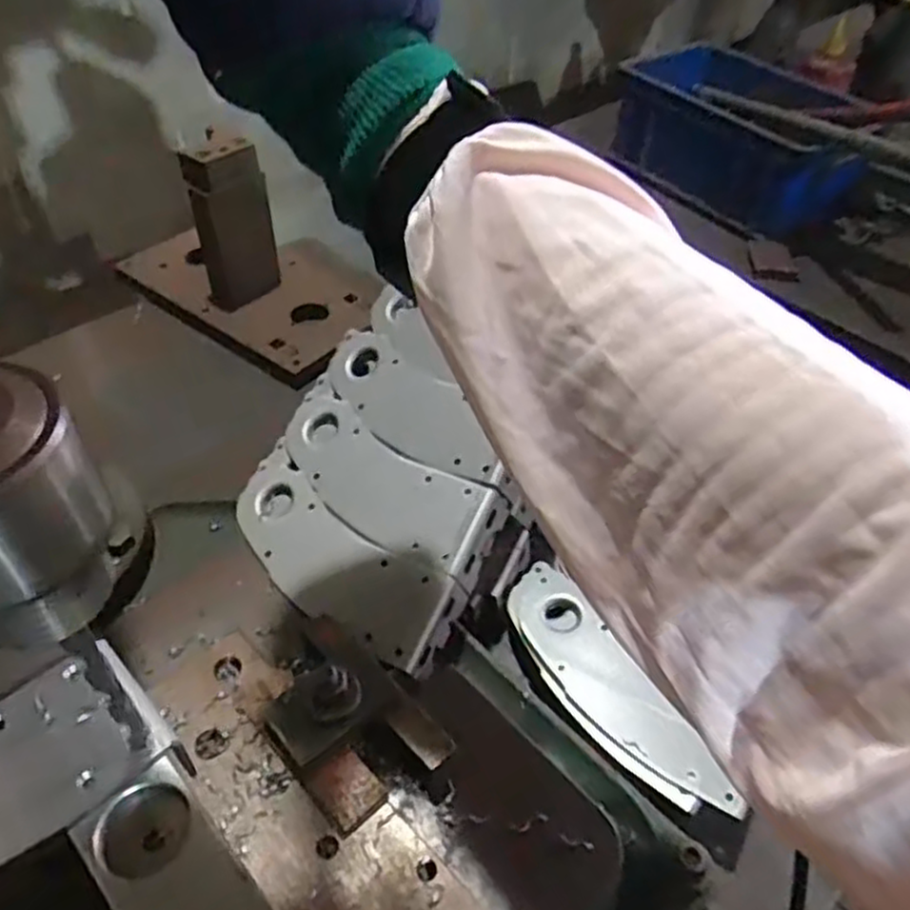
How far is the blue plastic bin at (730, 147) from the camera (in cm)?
98.1
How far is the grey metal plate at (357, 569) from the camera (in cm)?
49.0
